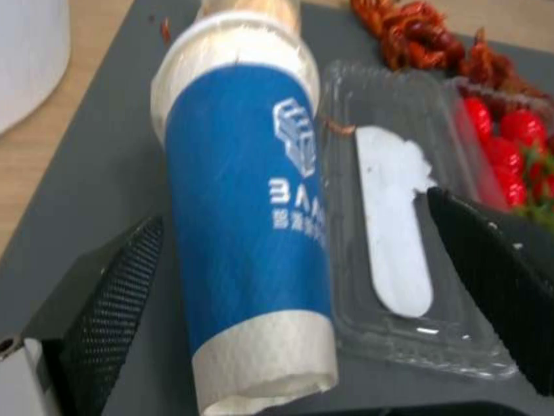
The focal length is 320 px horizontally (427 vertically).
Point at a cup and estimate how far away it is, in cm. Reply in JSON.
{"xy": [247, 218], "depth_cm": 11.8}
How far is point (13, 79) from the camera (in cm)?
19.4
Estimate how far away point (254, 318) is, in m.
0.10
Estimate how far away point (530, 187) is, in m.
0.23
